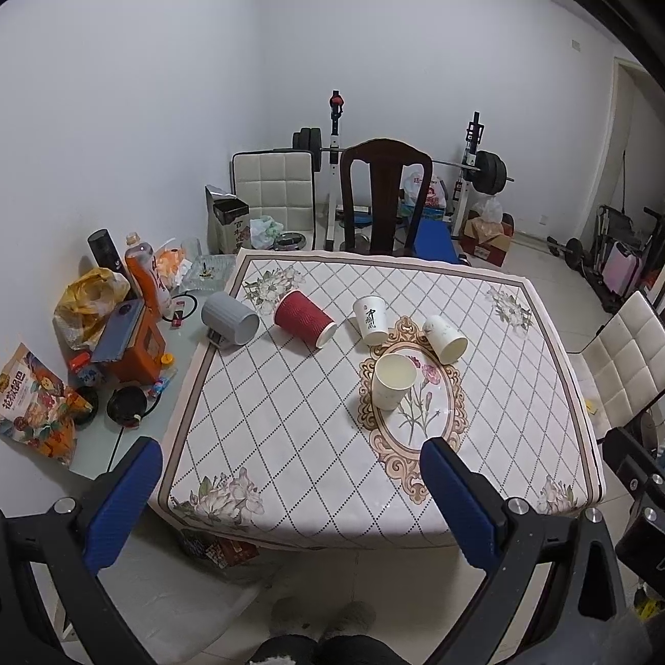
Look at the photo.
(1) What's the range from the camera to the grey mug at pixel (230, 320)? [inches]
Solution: roughly 24.2 inches
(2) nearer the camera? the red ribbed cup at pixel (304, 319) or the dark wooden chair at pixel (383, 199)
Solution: the red ribbed cup
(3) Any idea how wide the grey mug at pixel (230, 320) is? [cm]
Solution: roughly 12.6 centimeters
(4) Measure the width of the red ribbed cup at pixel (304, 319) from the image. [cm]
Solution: roughly 7.9 centimeters
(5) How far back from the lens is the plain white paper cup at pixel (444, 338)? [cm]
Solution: roughly 56.9 centimeters
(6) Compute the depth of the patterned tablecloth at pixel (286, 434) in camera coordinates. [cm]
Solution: roughly 53.0 centimeters
